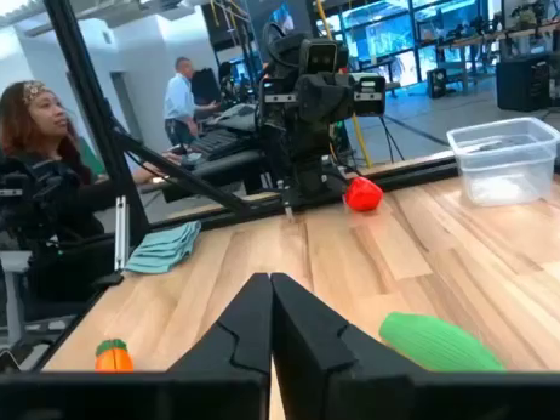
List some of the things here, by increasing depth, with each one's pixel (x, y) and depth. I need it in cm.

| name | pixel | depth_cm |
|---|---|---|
| orange toy carrot | [112, 356] | 38.7 |
| red toy tomato | [361, 194] | 64.7 |
| teal folded cloth | [159, 251] | 68.8 |
| black keyboard | [213, 145] | 119.4 |
| black speaker box | [521, 83] | 381.6 |
| black speaker box | [436, 78] | 466.9 |

